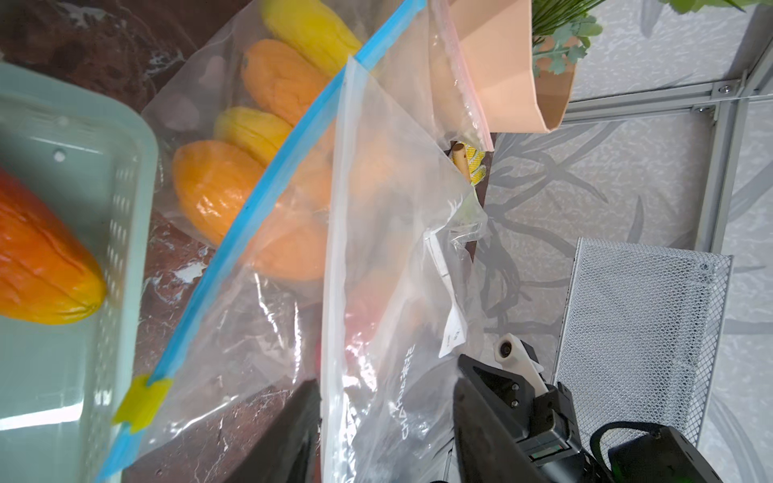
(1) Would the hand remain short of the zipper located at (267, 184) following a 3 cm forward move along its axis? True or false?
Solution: True
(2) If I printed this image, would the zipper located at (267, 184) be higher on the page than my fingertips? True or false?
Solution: True
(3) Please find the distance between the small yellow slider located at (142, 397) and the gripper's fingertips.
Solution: 7.7 cm
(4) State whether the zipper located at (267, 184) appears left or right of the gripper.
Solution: Left
